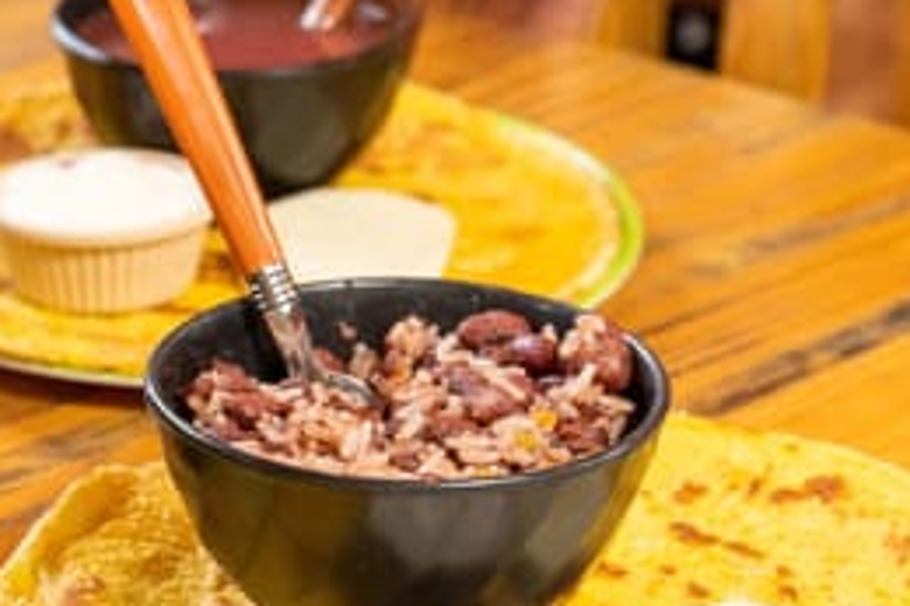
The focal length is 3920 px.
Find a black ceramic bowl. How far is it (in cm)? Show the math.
Pixel: (390, 523)
Endpoints: (162, 453), (621, 516)
Span in pixels = sqrt((621 - 162)**2 + (516 - 453)**2) = 463 px
True span ~ 10.3 cm
Depth = focal length * true span / span in pixels = 3920 * 10.3 / 463 = 87.2 cm
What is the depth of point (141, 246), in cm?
107.7
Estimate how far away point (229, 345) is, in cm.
94.6
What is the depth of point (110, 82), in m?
1.149
